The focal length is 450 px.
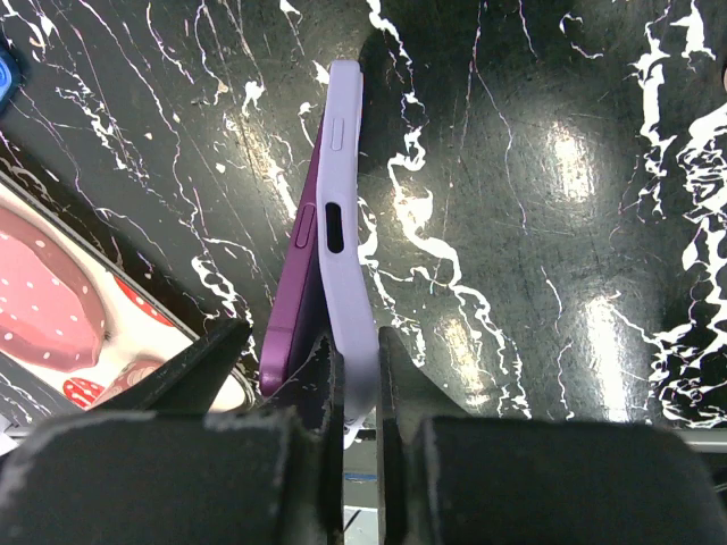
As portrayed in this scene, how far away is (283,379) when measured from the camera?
11.3 centimetres

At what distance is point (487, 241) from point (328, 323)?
0.134m

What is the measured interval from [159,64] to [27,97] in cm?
10.9

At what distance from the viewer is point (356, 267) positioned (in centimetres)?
13.1

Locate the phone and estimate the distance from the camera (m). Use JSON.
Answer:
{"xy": [291, 283], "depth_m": 0.129}

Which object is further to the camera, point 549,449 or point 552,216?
point 552,216

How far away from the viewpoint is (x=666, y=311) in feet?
0.804

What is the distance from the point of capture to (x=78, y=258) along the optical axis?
0.353 metres

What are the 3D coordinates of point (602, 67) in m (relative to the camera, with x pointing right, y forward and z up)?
(0.098, 0.184, 0.088)

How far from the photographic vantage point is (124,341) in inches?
16.39

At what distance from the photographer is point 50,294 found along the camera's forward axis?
384mm

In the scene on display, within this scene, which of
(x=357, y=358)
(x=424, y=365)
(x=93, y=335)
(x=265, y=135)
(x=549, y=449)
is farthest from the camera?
(x=93, y=335)

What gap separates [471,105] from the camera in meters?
0.208

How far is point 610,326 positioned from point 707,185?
0.094 meters

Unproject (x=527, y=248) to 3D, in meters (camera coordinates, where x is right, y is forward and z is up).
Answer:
(0.088, 0.245, 0.016)

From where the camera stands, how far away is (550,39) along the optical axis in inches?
7.22

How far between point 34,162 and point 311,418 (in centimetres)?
34.4

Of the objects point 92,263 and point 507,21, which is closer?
point 507,21
